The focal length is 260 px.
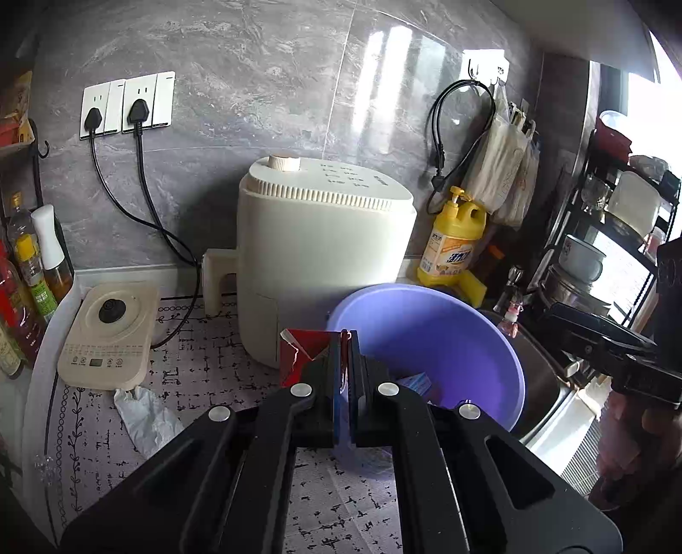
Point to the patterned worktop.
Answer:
(205, 354)

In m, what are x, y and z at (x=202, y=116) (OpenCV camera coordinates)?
(-0.208, -0.237, 0.304)

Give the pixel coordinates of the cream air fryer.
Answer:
(320, 256)

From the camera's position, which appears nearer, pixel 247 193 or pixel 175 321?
pixel 247 193

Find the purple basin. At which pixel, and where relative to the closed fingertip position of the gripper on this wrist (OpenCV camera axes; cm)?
[426, 341], offset (10.6, 4.9, 17.1)

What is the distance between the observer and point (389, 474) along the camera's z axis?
7.75 inches

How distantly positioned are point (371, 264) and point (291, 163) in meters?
0.14

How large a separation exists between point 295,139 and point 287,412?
0.41 metres

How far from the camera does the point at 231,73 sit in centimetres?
28.2

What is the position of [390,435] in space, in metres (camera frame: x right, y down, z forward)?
(0.015, 0.048, 0.065)

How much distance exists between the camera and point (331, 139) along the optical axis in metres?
0.41

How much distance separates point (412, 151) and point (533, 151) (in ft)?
1.14

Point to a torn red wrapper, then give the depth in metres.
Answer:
[299, 354], 0.131 metres

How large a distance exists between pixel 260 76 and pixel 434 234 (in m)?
0.47

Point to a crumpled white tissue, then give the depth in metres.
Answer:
[145,418], 0.214 metres

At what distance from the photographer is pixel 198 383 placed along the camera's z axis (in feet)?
0.97

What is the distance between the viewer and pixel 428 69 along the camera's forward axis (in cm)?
37.2

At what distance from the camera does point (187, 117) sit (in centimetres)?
29.5

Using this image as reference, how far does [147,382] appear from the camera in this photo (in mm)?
266

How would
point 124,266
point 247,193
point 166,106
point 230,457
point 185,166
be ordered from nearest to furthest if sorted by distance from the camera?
point 230,457
point 247,193
point 166,106
point 185,166
point 124,266

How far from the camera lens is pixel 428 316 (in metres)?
0.29

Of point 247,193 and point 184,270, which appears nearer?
point 247,193
